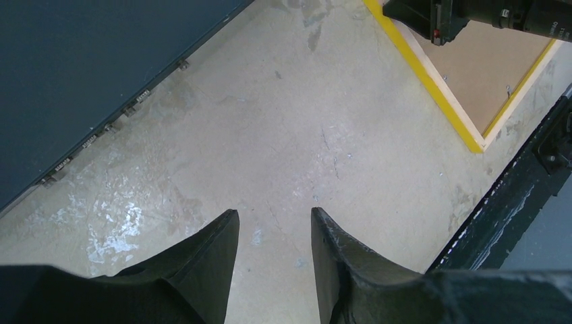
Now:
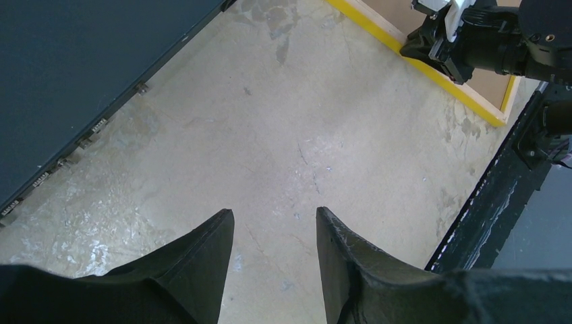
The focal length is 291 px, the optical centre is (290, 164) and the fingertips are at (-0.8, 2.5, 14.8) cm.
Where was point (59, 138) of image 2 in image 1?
[109, 103]
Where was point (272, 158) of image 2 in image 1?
[297, 140]
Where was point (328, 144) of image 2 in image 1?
[350, 131]
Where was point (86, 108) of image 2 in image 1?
[134, 78]
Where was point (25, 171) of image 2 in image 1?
[77, 132]
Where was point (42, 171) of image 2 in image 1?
[91, 134]
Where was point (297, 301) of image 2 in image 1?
[309, 279]
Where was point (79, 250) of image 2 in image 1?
[117, 210]
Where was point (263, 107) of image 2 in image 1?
[292, 91]
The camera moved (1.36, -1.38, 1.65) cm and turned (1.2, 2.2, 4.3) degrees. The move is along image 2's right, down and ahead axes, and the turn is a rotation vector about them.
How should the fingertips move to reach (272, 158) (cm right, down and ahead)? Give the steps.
In image 1: (297, 140)
Lens distortion: small
Corrected for the turn = (297, 140) rotated by (-1.2, -2.2, -4.3) degrees = (284, 146)
Disparity in x = 284 - 272 = 12 px
Pixels from centre = 284 - 290 = -6 px
Depth = (focal length × move right - pixels from centre × move ahead) / disparity = (291 × 1.36 - (-6) × 1.65) / 12 = (395.76 - (-9.9)) / 12 = 405.66 / 12 = 33.8 cm
Right of the camera = (x - centre x) × depth / focal length = (272 - 290) × 33.8 / 291 = -2.1 cm
Down from the camera = (y - centre y) × depth / focal length = (158 - 164) × 33.8 / 291 = -0.7 cm
Offset = (right, down, depth) - fingertips = (-2.1, -0.7, 33.8) - (-0.8, 2.5, 14.8) = (-1.3, -3.2, 19.0) cm
If I closed now, would that point be between the fingertips? no
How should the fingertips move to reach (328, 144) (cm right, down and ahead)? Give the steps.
In image 1: (350, 131)
Lens distortion: small, but there's too little parallax to triangulate reliably
Depth by eye ≈ 36.6 cm
Right of the camera = (x - centre x) × depth / focal length = (328 - 290) × 36.6 / 291 = 4.8 cm
Down from the camera = (y - centre y) × depth / focal length = (144 - 164) × 36.6 / 291 = -2.5 cm
Offset = (right, down, depth) - fingertips = (4.8, -2.5, 36.6) - (-0.8, 2.5, 14.8) = (5.6, -5.0, 21.8) cm
If I closed now, would that point be between the fingertips? no
